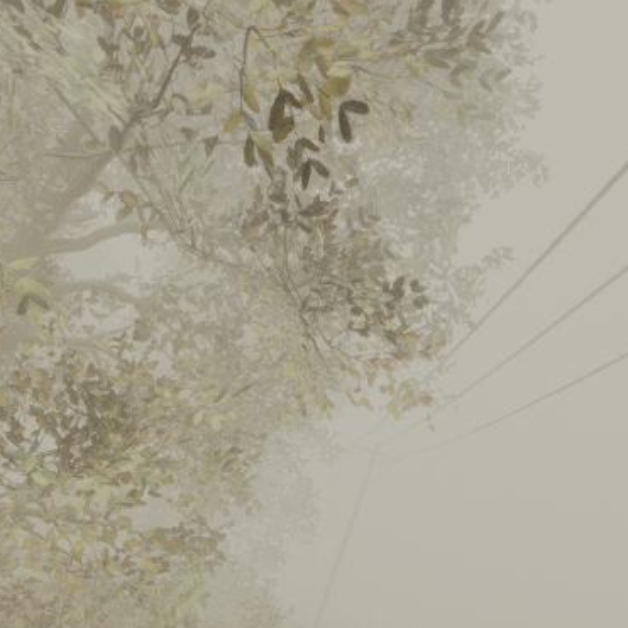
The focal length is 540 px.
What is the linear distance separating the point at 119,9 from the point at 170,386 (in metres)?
3.96

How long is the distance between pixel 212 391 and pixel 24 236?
4.27 metres

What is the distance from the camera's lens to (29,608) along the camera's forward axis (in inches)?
334

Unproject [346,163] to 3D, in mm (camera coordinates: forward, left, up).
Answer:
(6905, -452, 1797)

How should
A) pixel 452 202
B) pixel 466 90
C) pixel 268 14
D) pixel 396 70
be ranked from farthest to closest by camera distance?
pixel 452 202, pixel 466 90, pixel 396 70, pixel 268 14

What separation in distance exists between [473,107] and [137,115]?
2.70 meters

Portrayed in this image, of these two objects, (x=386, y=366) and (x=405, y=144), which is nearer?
(x=386, y=366)

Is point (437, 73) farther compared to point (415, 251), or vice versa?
point (415, 251)

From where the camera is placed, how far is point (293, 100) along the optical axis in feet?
9.13

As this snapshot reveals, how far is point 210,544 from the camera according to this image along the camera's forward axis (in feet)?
27.2

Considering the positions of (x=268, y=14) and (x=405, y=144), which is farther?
(x=405, y=144)

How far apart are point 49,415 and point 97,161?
308 cm

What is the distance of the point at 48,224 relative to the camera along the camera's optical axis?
7915 mm

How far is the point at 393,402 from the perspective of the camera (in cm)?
461

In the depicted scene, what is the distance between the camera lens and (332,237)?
544 centimetres

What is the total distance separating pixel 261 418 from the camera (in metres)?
11.6

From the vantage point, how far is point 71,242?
27.8ft

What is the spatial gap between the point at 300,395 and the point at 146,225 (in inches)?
90.1

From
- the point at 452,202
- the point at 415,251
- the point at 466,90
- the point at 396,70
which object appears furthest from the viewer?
the point at 415,251

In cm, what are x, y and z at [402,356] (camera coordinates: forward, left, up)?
(447, -76, -37)

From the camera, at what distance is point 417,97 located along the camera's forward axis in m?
8.45

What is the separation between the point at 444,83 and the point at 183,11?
15.9ft
